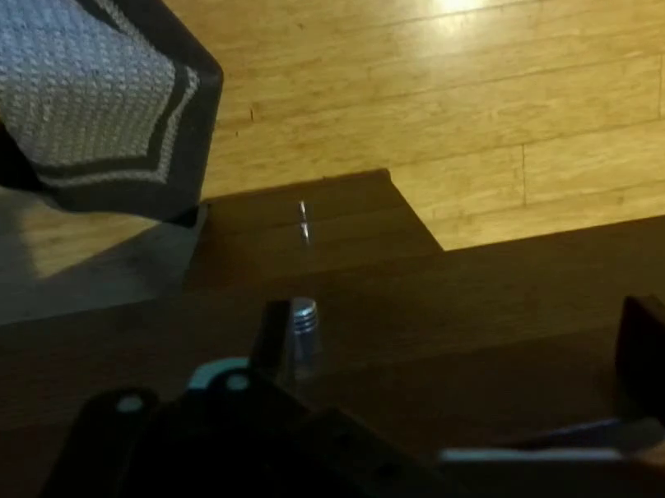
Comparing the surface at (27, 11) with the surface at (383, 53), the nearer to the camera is the surface at (27, 11).
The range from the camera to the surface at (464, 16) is 45 inches.
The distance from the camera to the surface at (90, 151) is 42 inches.
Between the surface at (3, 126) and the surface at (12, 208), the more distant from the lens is the surface at (12, 208).
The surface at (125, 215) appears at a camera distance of 48 inches.
